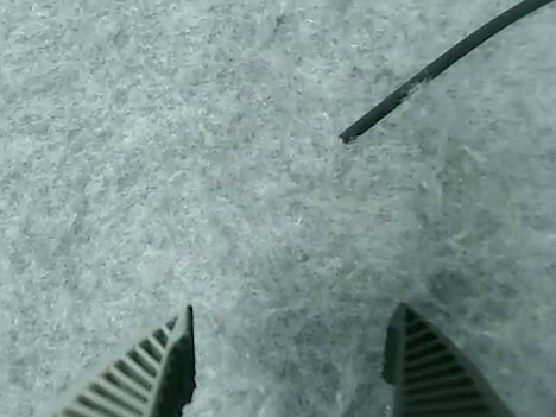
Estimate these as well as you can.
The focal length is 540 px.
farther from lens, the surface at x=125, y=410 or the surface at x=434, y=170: The surface at x=434, y=170.
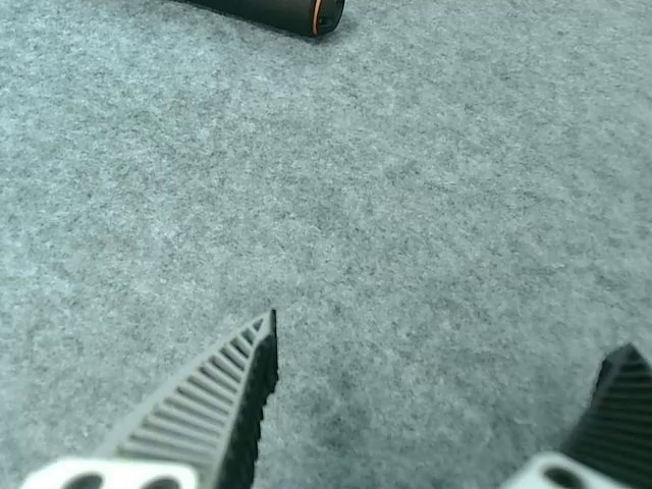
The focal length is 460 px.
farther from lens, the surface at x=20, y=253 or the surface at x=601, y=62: The surface at x=601, y=62.
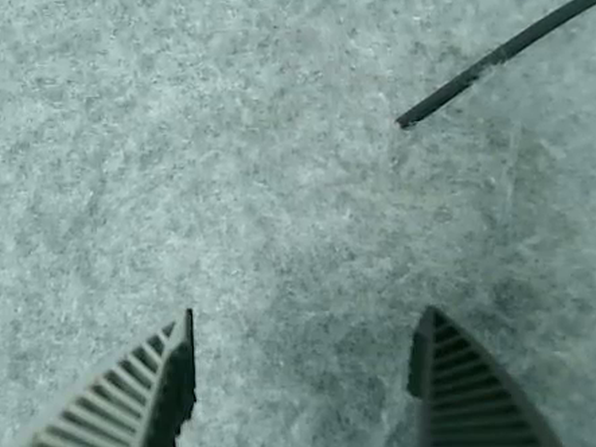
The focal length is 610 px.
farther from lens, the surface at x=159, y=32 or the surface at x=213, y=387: The surface at x=159, y=32.
